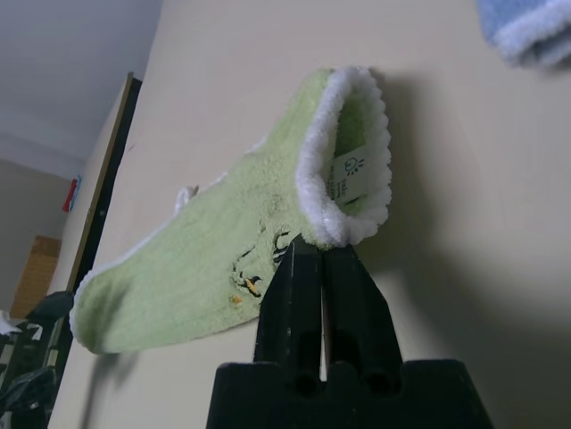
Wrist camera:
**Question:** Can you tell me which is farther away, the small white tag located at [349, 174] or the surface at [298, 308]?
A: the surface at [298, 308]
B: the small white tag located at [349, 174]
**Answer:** B: the small white tag located at [349, 174]

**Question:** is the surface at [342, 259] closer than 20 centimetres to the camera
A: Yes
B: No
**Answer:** A: Yes

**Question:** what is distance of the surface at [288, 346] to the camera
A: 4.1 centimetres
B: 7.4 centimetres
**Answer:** B: 7.4 centimetres

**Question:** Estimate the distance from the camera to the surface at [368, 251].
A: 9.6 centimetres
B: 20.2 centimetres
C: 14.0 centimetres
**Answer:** C: 14.0 centimetres

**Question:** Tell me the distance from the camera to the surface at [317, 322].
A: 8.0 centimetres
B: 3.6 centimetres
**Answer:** A: 8.0 centimetres

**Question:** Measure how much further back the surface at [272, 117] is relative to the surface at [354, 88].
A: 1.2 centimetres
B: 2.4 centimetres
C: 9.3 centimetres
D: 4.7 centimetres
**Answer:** C: 9.3 centimetres

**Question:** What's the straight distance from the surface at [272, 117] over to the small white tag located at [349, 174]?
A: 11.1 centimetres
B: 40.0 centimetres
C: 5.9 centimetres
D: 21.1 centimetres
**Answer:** A: 11.1 centimetres

